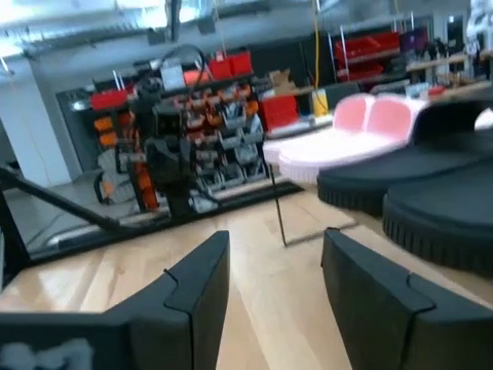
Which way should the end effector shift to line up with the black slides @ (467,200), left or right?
Right.
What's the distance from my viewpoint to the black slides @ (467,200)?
17 centimetres.
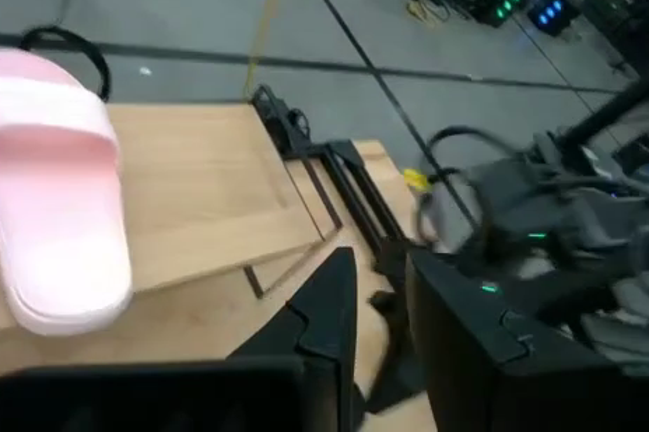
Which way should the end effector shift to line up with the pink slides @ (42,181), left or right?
Left.
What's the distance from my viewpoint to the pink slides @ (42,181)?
33 centimetres.
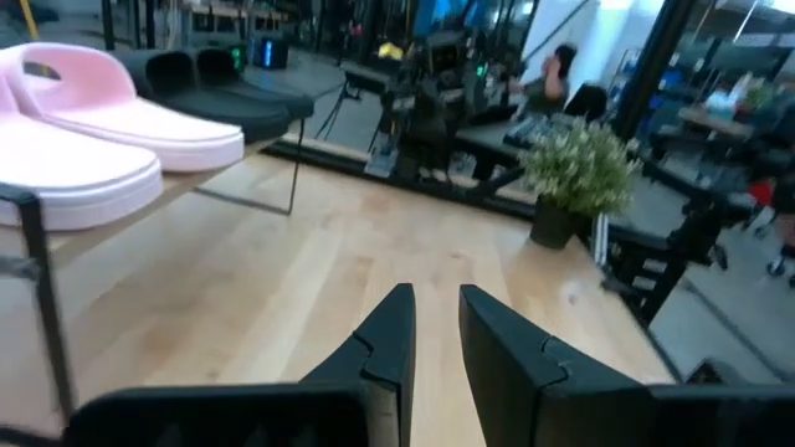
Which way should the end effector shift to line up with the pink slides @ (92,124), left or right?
Left.
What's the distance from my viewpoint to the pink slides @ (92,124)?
28 centimetres.
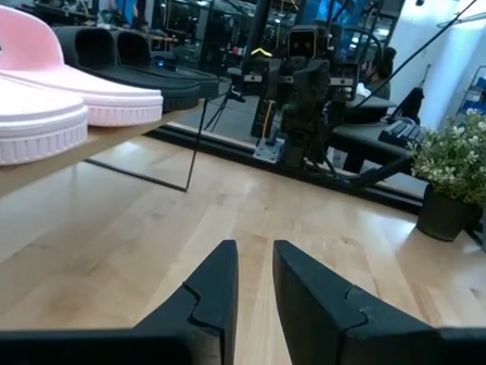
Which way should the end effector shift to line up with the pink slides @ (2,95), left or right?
Left.
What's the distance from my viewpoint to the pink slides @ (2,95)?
19 centimetres.
